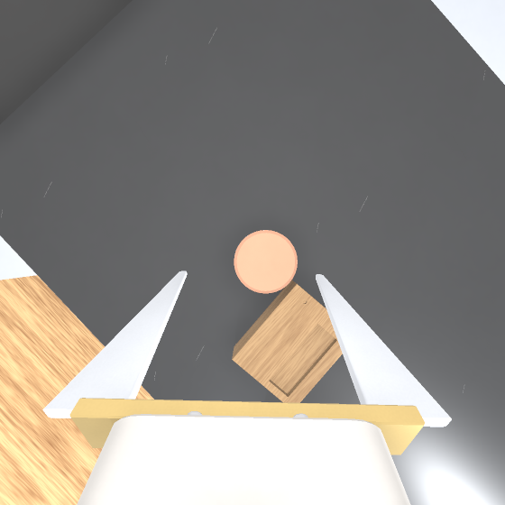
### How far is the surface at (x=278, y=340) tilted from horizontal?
0 deg

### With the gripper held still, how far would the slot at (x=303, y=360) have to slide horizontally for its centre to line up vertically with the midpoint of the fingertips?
6 inches

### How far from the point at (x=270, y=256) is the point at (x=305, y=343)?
5 inches

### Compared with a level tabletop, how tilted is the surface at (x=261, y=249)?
0 deg

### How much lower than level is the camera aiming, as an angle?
89 deg

